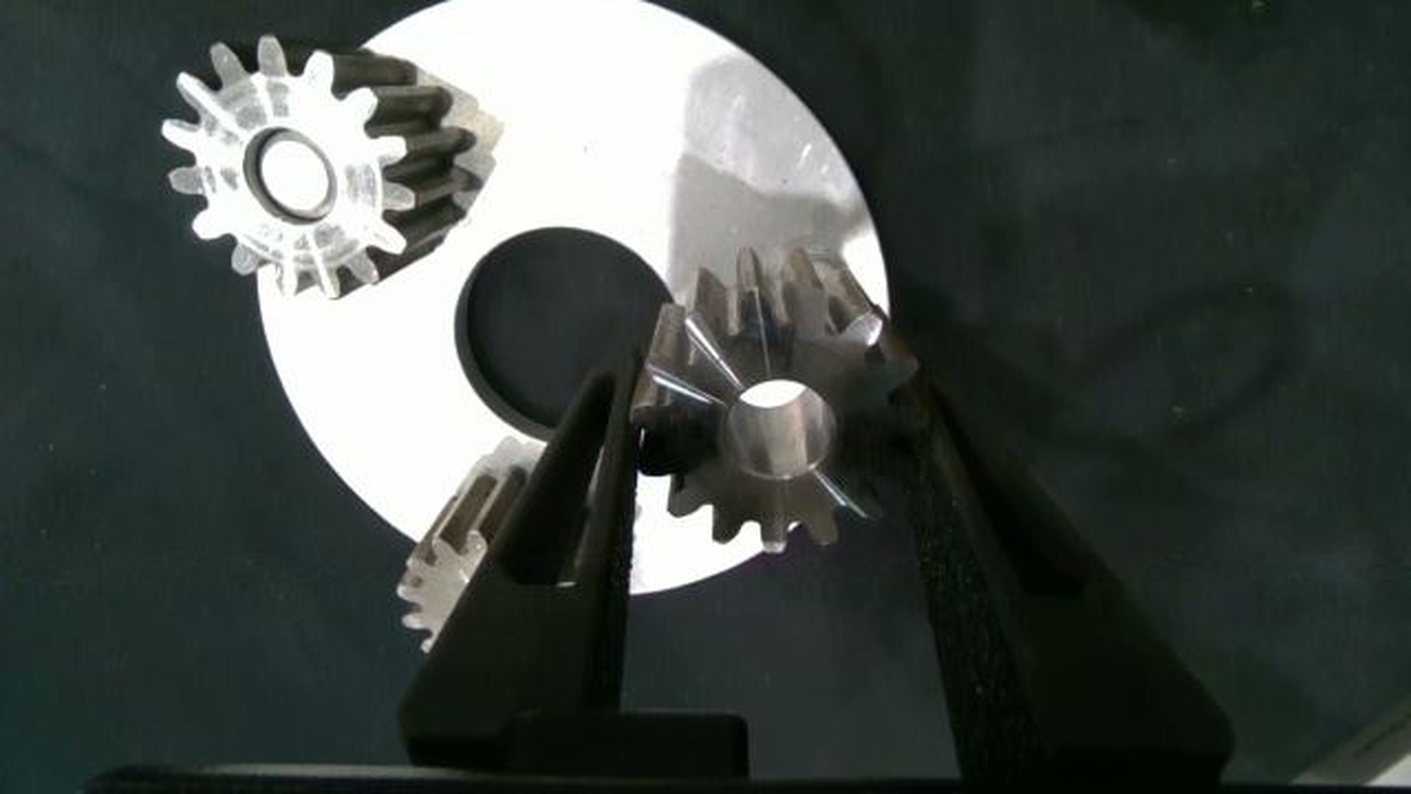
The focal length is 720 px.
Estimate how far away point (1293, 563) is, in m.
0.181
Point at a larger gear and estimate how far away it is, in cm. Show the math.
Location: (345, 120)
Edge pixels: (291, 293), (333, 56)
Size in pixels = √((333 - 291)² + (293 - 56)²) = 241 px
Real size ≈ 4.0 cm
Depth = focal length × real size / size in pixels = 720 × 4.0 / 241 = 12.0 cm
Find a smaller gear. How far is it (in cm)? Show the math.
Location: (448, 554)
Edge pixels: (406, 626), (515, 439)
Size in pixels = √((515 - 406)² + (626 - 439)²) = 216 px
Real size ≈ 4.7 cm
Depth = focal length × real size / size in pixels = 720 × 4.7 / 216 = 15.7 cm
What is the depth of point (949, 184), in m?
0.146
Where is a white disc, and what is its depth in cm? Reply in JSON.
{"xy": [664, 151], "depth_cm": 13.7}
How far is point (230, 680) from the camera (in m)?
0.213
